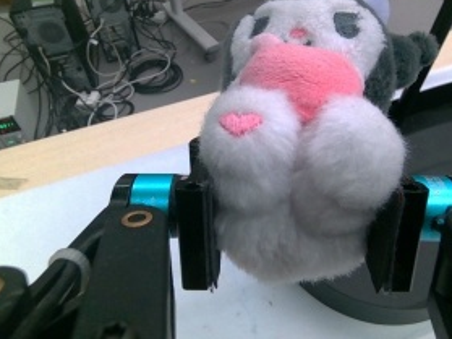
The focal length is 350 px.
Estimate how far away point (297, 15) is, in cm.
8.8
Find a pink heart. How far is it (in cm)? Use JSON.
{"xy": [240, 124], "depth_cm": 7.4}
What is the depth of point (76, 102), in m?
1.346
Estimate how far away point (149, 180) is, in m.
0.084
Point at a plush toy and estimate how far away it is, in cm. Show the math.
Pixel: (305, 148)
Edge pixels: (211, 109), (402, 165)
Span in pixels = sqrt((402 - 211)**2 + (165 - 109)**2) = 199 px
Real span ~ 4.3 cm
Depth = focal length * real span / span in pixels = 350 * 4.3 / 199 = 7.6 cm
